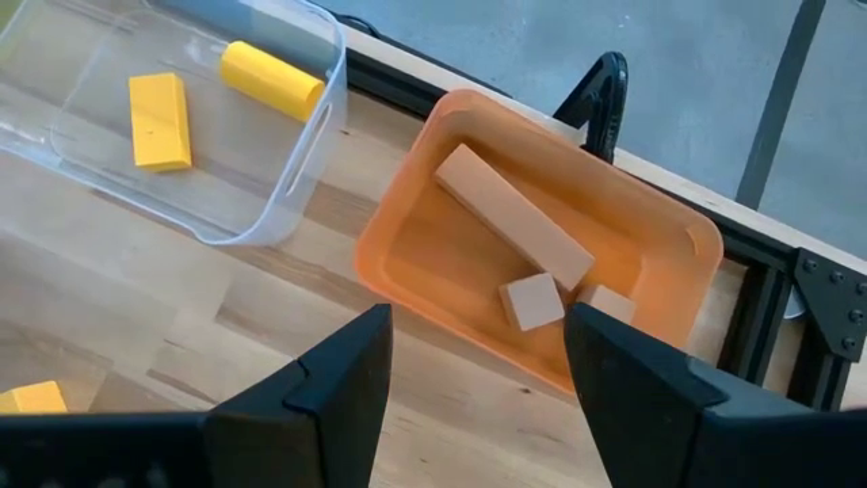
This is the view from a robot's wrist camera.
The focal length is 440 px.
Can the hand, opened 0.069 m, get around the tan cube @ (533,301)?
yes
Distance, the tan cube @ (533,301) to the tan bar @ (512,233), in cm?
roughly 4.9 cm
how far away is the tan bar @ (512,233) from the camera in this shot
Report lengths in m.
roughly 0.298 m
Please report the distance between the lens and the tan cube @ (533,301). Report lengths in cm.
roughly 27.6 cm
